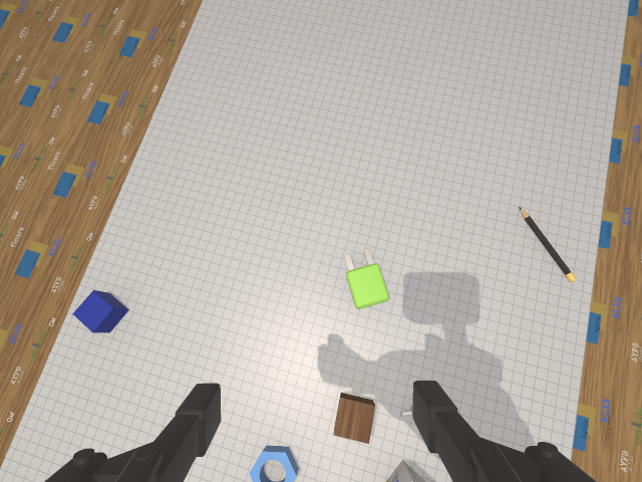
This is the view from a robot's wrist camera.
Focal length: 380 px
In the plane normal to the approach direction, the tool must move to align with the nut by 3.6 centimetres left and 15.0 centimetres down.
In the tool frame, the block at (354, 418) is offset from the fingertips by 3.5 centimetres right, 11.2 centimetres down and 20.2 centimetres forward.
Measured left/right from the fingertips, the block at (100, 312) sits 22.1 centimetres left.
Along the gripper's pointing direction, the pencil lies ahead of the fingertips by 25.8 centimetres.
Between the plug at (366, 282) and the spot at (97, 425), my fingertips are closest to the plug at (366, 282).
